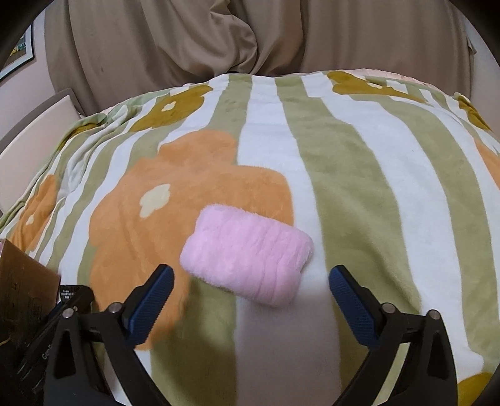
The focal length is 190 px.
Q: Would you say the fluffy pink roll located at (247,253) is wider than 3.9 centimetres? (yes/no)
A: Yes.
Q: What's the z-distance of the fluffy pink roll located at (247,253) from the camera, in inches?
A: Depth: 4.3 inches.
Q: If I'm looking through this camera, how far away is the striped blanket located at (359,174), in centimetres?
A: The depth is 14.3 centimetres.
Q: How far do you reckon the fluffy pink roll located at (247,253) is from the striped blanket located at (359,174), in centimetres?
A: Roughly 11.6 centimetres.
